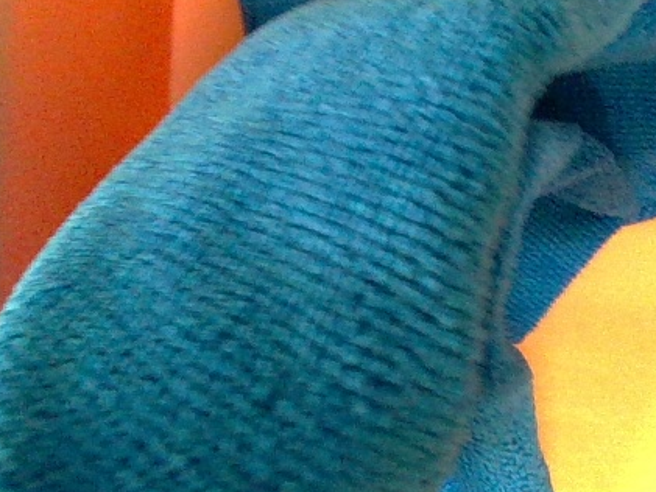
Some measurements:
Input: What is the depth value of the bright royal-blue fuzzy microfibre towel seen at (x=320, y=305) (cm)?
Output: 6.8 centimeters
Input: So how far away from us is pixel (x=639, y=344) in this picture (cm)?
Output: 20.9 centimeters
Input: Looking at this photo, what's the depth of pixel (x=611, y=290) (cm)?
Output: 21.1 centimeters
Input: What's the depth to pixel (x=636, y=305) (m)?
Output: 0.210 meters
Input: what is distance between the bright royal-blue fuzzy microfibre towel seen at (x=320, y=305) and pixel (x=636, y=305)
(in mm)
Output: 178 millimeters
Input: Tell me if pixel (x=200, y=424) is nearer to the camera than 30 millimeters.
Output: no
